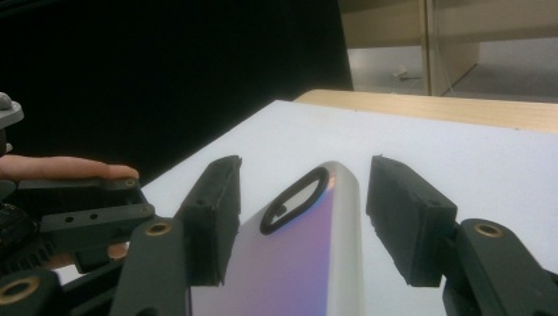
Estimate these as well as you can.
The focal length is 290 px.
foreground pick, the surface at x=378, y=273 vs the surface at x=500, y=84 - the surface at x=378, y=273
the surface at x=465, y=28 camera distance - 1.32m
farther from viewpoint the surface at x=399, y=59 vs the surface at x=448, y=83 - the surface at x=399, y=59
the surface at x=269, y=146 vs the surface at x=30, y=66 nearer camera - the surface at x=269, y=146
